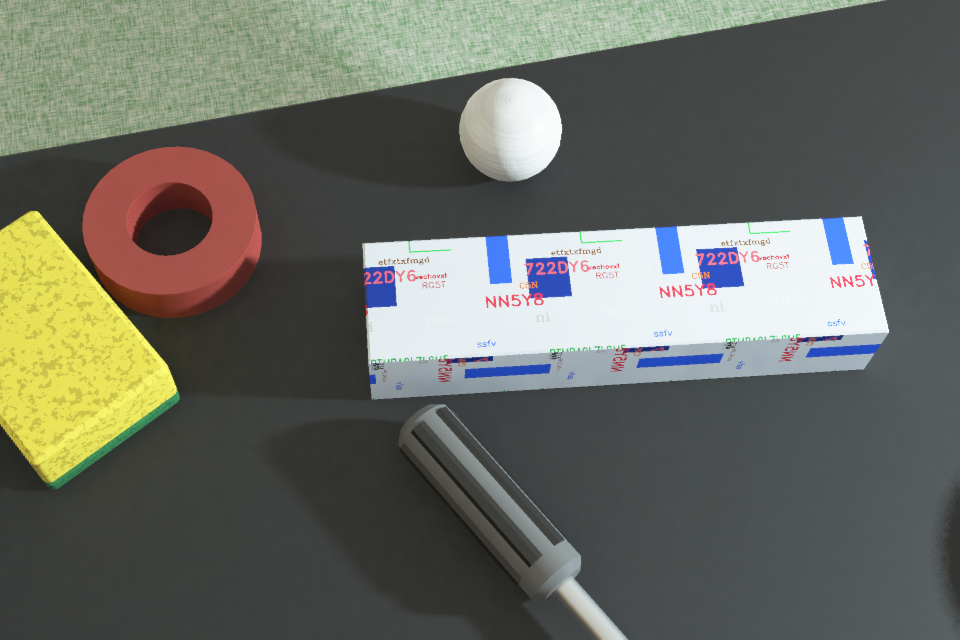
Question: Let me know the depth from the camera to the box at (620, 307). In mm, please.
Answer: It's roughly 485 mm from the lens.

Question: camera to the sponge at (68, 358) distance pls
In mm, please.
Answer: 474 mm from the camera.

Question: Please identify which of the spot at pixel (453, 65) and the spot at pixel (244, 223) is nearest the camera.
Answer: The spot at pixel (244, 223) is closer to the camera.

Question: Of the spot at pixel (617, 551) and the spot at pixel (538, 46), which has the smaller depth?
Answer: The spot at pixel (617, 551), it seems.

